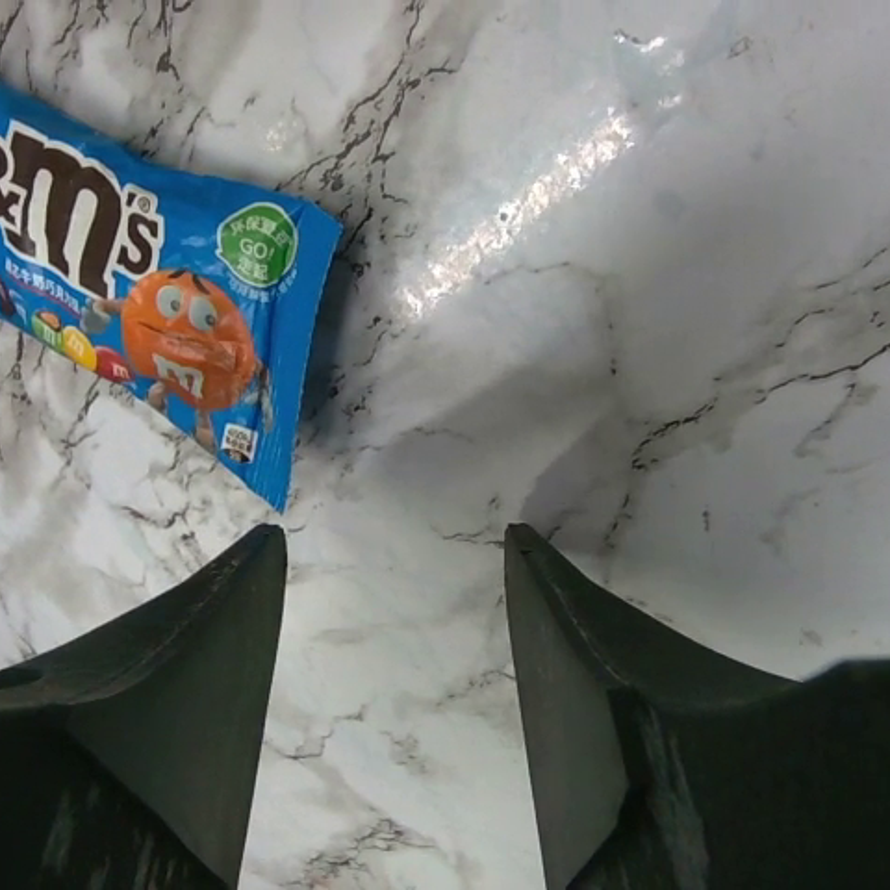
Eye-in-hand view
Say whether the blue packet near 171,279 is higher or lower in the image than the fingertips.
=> Higher.
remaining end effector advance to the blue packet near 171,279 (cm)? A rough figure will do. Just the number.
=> 4
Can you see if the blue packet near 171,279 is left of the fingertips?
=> Yes.
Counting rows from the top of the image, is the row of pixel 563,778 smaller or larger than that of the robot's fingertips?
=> Larger.
